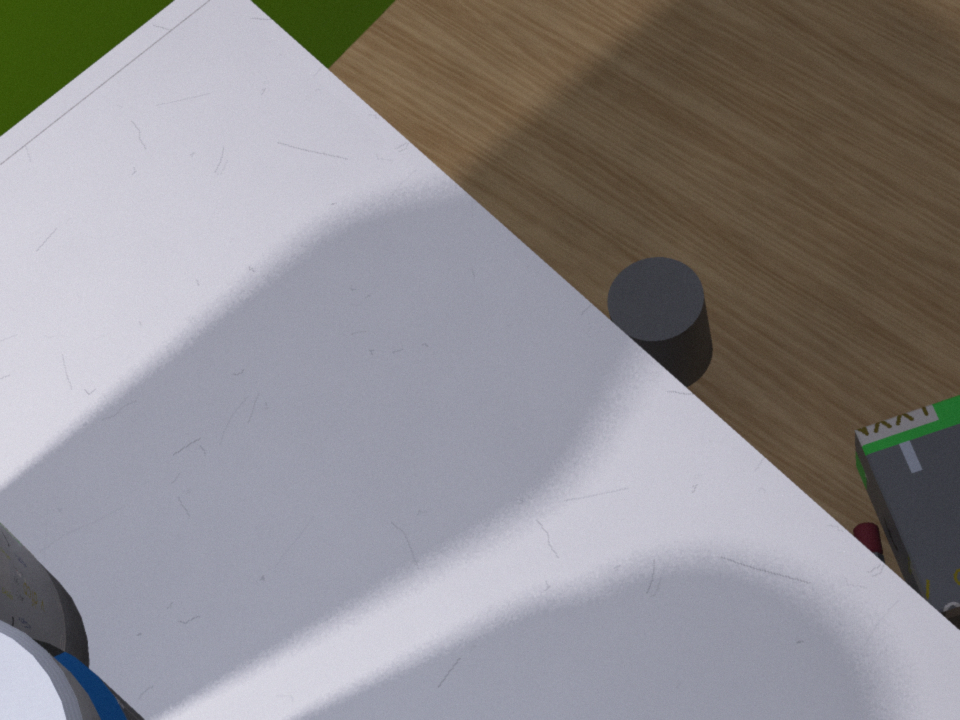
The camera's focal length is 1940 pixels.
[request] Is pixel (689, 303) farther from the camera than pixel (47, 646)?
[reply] yes
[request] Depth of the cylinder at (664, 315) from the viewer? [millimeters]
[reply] 688
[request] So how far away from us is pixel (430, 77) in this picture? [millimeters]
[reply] 808
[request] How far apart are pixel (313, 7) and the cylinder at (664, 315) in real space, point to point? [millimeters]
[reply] 732
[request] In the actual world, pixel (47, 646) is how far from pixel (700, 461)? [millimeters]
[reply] 168
